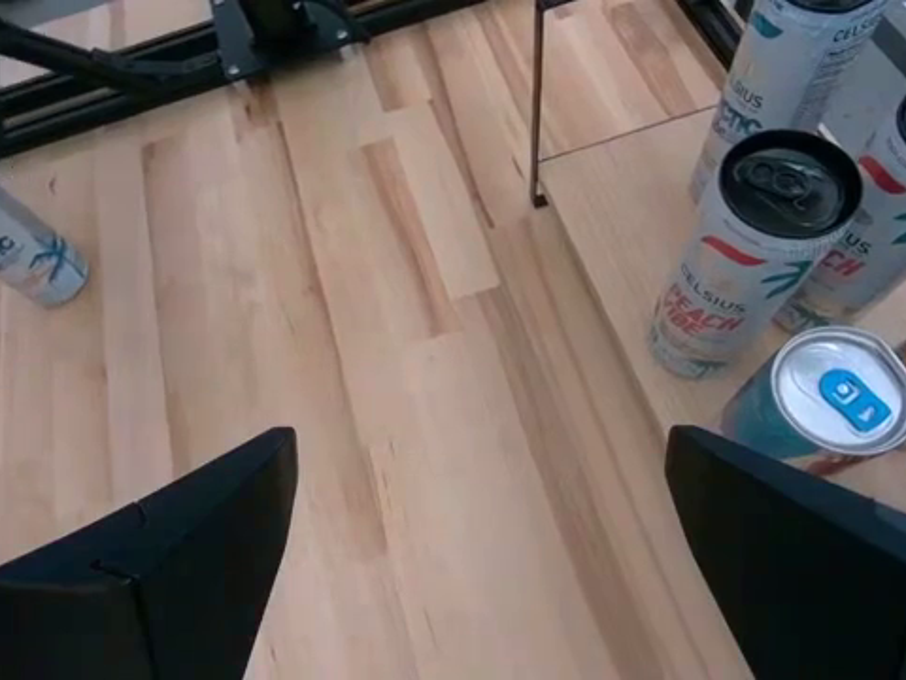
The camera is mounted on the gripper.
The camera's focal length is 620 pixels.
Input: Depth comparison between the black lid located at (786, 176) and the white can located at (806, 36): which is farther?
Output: The white can.
